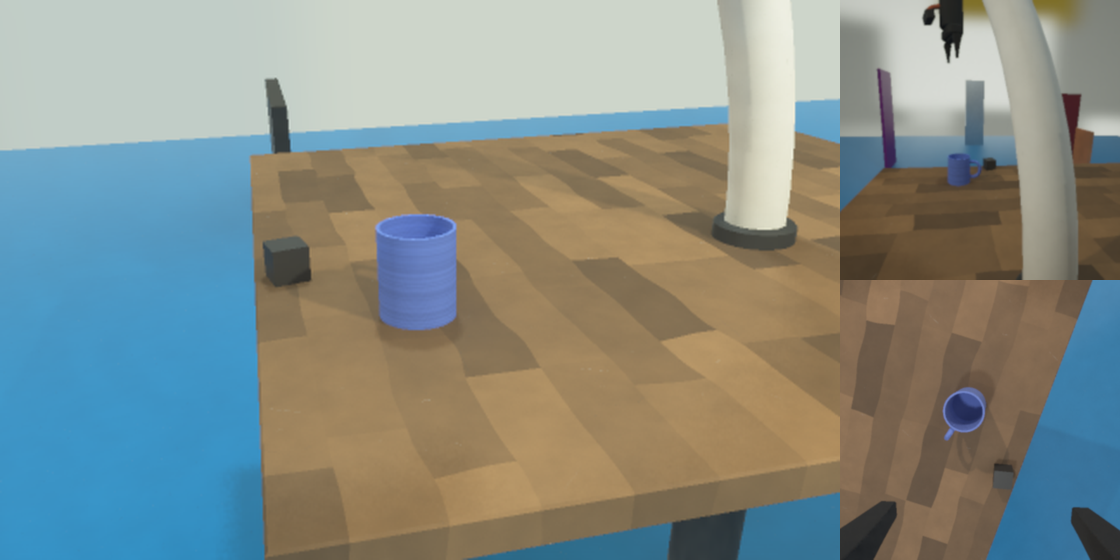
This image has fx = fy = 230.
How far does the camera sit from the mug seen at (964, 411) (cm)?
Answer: It's 47.6 centimeters away.
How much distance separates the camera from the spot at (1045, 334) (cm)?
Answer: 44.2 centimeters or so.
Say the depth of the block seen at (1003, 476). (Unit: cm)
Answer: I'd say 46.6 centimeters.
